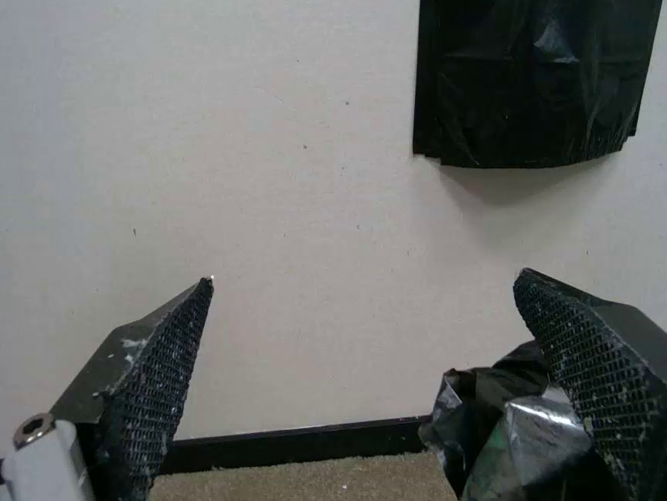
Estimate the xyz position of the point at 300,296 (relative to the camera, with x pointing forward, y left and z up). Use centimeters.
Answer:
(59.3, 5.2, -5.4)

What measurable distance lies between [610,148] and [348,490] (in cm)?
55.4

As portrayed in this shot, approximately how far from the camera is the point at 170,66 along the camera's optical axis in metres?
0.494

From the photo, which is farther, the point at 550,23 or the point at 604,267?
the point at 604,267

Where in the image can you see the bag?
(496,428)

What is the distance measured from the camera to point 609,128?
1.637 feet

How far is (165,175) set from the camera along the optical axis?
533 millimetres

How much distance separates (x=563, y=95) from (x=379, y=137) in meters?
0.228

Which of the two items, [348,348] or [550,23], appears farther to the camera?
[348,348]

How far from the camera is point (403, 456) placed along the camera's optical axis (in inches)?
26.45

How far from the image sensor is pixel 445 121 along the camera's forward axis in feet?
1.645

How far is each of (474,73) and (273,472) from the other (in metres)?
0.576

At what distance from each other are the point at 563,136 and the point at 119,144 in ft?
1.942

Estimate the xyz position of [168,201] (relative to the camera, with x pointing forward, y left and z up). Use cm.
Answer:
(54.3, 23.8, 5.3)

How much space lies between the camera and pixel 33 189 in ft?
1.745

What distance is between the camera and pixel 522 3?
1.413 ft

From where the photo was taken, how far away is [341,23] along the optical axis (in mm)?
485

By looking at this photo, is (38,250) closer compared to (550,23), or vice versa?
(550,23)
